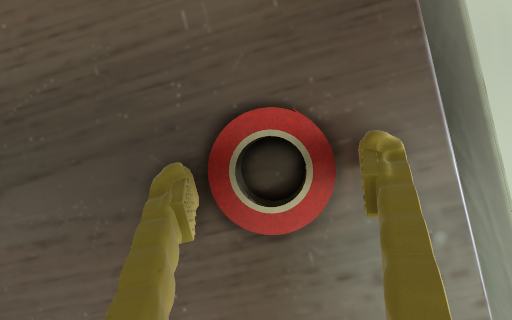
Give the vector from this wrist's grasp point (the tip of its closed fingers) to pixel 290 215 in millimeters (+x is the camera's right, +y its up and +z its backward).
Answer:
(7, -21, -3)

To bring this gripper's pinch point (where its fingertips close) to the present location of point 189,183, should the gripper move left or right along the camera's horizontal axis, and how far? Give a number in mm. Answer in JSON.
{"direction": "left", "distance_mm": 40}

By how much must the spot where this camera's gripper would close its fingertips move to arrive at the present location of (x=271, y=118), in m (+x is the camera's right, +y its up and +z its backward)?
(-0.002, 0.026, -0.001)

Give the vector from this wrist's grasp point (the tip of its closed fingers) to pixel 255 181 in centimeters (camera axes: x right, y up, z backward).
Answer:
(-1.0, -0.6, -2.3)

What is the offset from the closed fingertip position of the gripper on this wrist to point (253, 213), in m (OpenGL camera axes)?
(-0.010, -0.020, -0.005)

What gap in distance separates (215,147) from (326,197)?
5.9 centimetres

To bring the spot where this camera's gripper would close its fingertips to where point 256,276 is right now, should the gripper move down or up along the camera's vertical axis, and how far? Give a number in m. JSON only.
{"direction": "down", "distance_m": 0.058}

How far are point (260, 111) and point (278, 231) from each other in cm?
5.9

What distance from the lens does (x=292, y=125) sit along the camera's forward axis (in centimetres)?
17.3

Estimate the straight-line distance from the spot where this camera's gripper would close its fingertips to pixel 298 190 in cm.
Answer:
2.2

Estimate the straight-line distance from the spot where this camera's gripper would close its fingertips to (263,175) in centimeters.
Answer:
2.3

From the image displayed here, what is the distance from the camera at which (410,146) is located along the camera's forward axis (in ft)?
0.610

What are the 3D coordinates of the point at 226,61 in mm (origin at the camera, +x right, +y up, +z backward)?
(-16, 53, -194)

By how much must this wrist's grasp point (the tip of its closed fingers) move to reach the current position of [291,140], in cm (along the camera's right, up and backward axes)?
(0.8, 1.5, -0.1)

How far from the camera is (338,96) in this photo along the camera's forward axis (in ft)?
0.619

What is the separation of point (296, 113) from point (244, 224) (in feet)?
0.196

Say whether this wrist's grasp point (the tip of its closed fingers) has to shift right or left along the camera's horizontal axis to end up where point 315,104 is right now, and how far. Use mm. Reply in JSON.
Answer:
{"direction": "right", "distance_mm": 22}

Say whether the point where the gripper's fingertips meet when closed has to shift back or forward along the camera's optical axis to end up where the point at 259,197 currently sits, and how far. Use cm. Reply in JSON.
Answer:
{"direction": "forward", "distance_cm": 2.3}

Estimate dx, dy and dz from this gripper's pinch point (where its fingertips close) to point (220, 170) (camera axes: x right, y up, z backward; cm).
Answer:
(-2.7, 0.1, -0.5)

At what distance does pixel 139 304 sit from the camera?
3.53 inches
